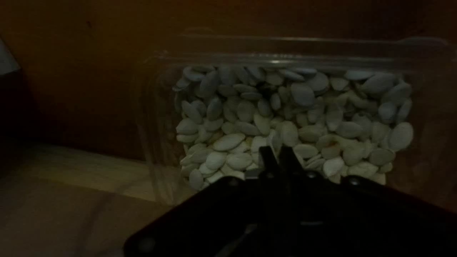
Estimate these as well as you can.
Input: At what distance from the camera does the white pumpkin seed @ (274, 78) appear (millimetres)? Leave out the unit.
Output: 170
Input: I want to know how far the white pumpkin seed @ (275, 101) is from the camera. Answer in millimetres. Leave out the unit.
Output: 175
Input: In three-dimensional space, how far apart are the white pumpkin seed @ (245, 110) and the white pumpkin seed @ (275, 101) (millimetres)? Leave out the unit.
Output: 21
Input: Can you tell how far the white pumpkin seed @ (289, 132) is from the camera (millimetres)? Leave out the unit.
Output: 180
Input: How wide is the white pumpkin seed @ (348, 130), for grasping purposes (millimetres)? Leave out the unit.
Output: 14
